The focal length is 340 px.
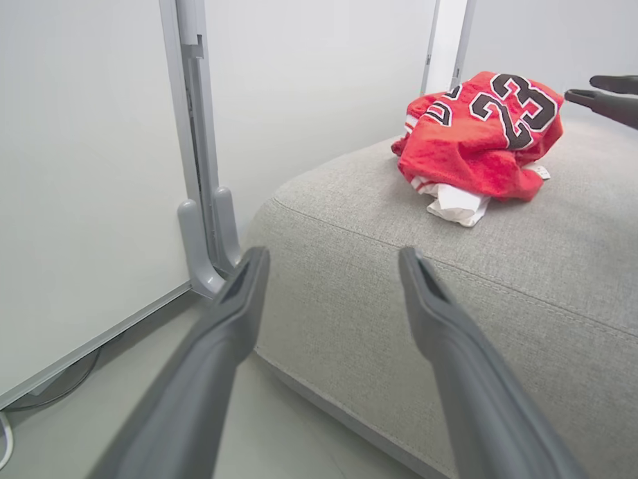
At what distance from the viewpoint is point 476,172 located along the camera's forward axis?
0.314 m

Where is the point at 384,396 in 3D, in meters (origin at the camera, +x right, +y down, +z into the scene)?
(0.069, 0.164, 0.350)

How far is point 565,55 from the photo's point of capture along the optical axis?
987 mm

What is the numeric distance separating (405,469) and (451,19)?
54.34 inches

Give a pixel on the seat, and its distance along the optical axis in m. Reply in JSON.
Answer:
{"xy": [596, 285], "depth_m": 0.244}

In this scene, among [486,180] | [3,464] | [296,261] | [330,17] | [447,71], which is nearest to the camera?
[486,180]

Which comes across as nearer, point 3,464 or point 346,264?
point 346,264

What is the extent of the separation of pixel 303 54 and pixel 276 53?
9.1 centimetres

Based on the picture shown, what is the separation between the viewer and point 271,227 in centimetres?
40.4

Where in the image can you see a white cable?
(9,441)

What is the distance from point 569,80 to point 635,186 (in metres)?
0.875

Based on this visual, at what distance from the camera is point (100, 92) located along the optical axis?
17.81 inches

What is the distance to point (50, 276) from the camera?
1.551 ft

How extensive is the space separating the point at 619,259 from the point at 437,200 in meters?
0.158

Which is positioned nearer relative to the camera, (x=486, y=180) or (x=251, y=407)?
(x=486, y=180)

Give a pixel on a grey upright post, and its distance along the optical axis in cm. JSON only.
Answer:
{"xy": [197, 166], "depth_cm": 62.8}

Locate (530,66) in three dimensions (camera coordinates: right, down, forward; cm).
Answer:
(71.2, -58.6, 106.3)

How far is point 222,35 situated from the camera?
56.7 centimetres

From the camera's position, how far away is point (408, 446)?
14.05 inches

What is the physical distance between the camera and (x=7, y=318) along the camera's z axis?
44.4 centimetres
